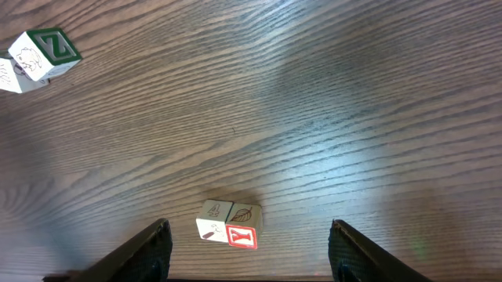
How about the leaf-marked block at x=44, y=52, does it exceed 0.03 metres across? Yes.
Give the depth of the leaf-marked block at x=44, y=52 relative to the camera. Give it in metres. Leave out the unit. 0.198
